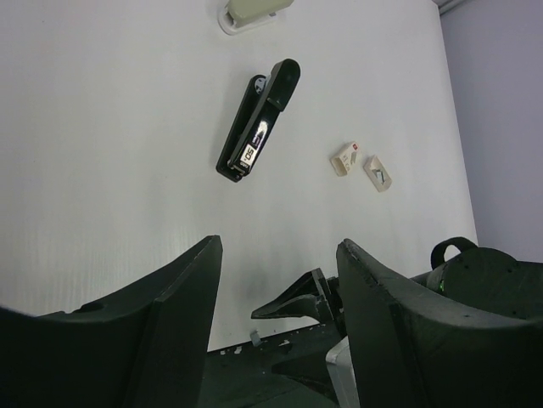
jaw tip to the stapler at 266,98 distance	25.4 cm.
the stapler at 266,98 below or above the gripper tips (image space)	Above.
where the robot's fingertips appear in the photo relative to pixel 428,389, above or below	Above.
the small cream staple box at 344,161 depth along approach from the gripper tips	27.9 cm.
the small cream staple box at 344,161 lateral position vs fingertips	Right 9.6 cm.
